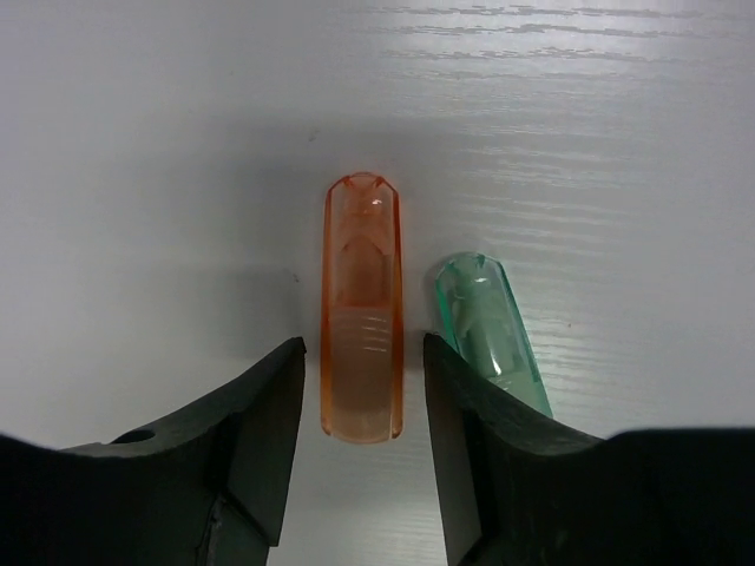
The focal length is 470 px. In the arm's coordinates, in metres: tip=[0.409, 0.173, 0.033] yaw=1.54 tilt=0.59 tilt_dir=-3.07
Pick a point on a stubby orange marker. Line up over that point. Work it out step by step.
Stubby orange marker: pixel (362, 305)
Where the gripper would land: (363, 346)
Offset right in the image ~ 0.002 m
Offset up in the image ~ 0.016 m
Image right, in the arm's axes = (cos(yaw), sin(yaw)) = (cos(1.54), sin(1.54)) = (0.031, 1.000)
Image up, in the arm's axes = (-sin(yaw), cos(yaw)) = (-1.000, 0.031)
Move = offset right * image right + offset up * image up = 0.002 * (0.031, 1.000) + 0.016 * (-1.000, 0.031) = (-0.016, 0.002) m
New position = tip + move = (0.409, 0.173) + (-0.016, 0.002) = (0.393, 0.175) m
Distance to move = sqrt((-0.016)**2 + 0.002**2) = 0.016 m
Already lined up (within 0.02 m)? 0.016 < 0.02, so yes
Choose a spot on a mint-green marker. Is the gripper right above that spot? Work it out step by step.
Mint-green marker: pixel (484, 324)
Where the gripper would land: (363, 346)
Offset right in the image ~ 0.037 m
Offset up in the image ~ 0.010 m
Image right, in the arm's axes = (cos(yaw), sin(yaw)) = (cos(1.54), sin(1.54)) = (0.031, 1.000)
Image up, in the arm's axes = (-sin(yaw), cos(yaw)) = (-1.000, 0.031)
Move = offset right * image right + offset up * image up = 0.037 * (0.031, 1.000) + 0.010 * (-1.000, 0.031) = (-0.009, 0.037) m
New position = tip + move = (0.409, 0.173) + (-0.009, 0.037) = (0.400, 0.210) m
Distance to move = sqrt((-0.009)**2 + 0.037**2) = 0.038 m
Lined up (within 0.02 m)? 0.038 >= 0.02, so no
